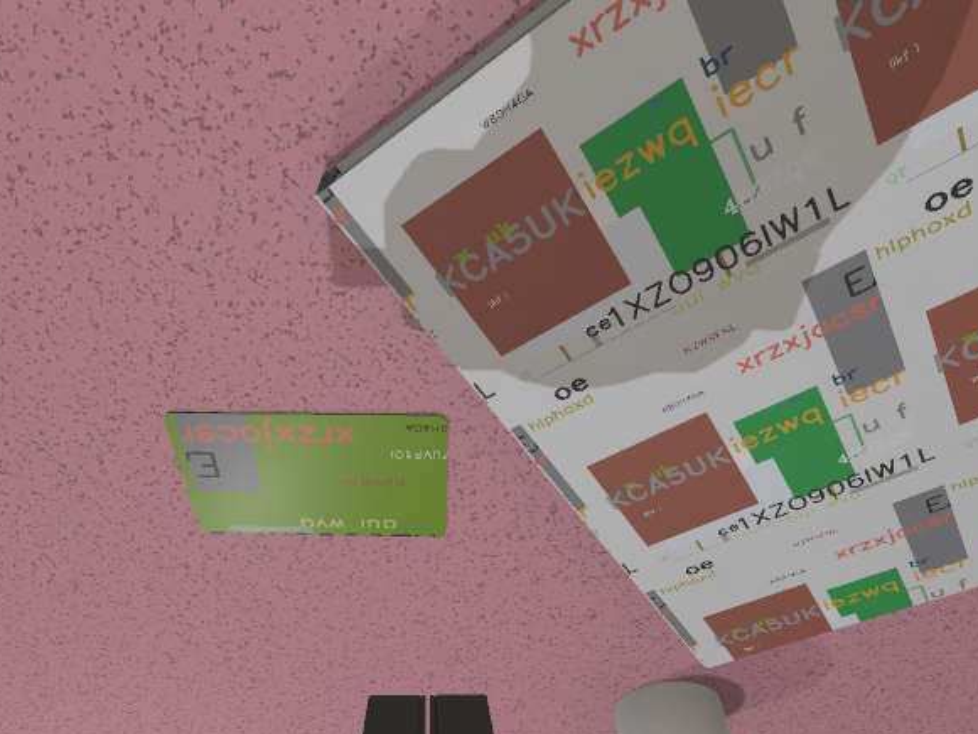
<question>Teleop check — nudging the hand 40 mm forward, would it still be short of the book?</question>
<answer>Yes</answer>
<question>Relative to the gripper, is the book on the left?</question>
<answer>No</answer>
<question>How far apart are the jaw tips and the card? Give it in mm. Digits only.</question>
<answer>113</answer>
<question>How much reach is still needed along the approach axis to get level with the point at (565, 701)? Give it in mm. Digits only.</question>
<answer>100</answer>
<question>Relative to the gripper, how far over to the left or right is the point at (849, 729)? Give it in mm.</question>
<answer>right 198</answer>
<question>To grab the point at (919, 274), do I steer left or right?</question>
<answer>right</answer>
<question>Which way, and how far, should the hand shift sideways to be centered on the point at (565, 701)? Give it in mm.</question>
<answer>right 65</answer>
